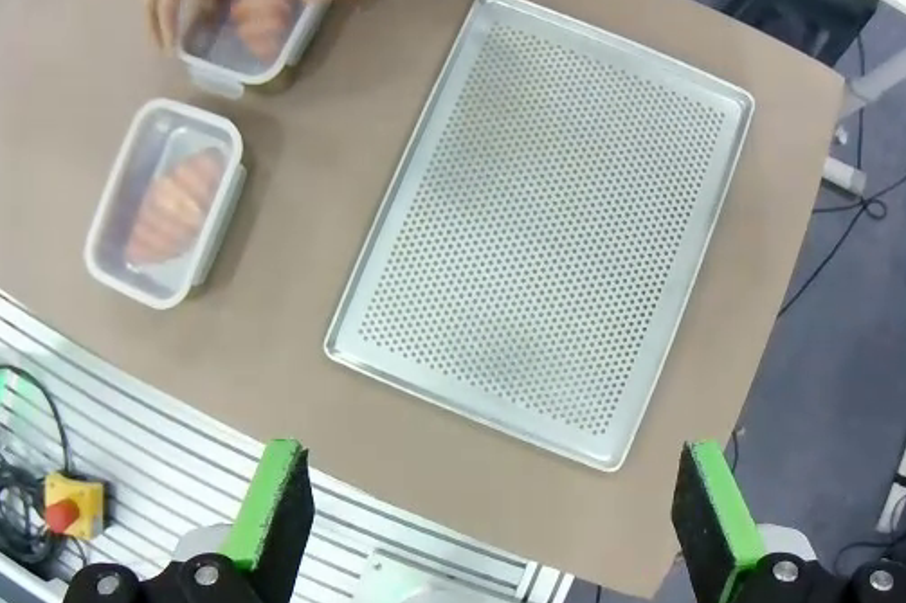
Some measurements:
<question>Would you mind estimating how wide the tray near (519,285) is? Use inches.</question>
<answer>12.1 in</answer>
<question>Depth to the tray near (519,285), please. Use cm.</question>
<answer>62.0 cm</answer>
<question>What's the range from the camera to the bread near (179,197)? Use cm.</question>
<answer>60.1 cm</answer>
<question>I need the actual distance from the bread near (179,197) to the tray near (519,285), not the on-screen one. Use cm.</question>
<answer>35.1 cm</answer>
